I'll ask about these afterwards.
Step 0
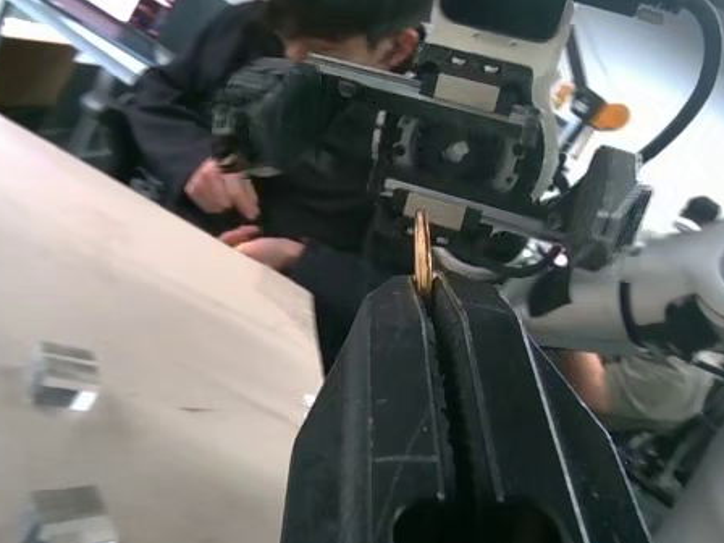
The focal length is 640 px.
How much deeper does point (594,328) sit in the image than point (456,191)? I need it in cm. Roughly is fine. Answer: 18 cm
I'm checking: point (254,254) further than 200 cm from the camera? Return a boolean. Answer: false
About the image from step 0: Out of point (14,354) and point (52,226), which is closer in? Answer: point (14,354)
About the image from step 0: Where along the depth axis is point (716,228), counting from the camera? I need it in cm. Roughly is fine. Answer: 32 cm
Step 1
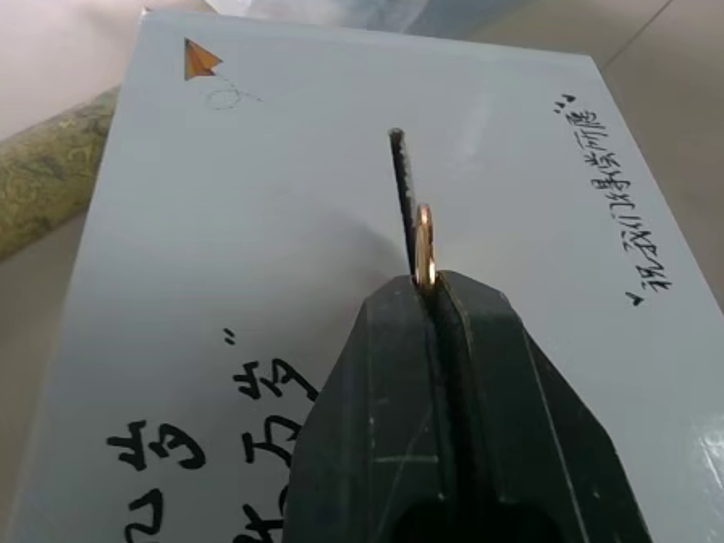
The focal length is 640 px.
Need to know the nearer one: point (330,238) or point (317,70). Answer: point (330,238)
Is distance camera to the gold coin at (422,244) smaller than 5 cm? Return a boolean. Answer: false
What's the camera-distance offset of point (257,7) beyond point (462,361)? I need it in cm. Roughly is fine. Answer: 27 cm
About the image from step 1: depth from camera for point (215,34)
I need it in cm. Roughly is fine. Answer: 15 cm
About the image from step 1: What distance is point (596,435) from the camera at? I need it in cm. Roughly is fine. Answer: 7 cm
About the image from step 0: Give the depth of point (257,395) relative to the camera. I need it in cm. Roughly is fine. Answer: 45 cm
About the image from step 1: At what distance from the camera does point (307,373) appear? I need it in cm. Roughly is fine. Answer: 10 cm
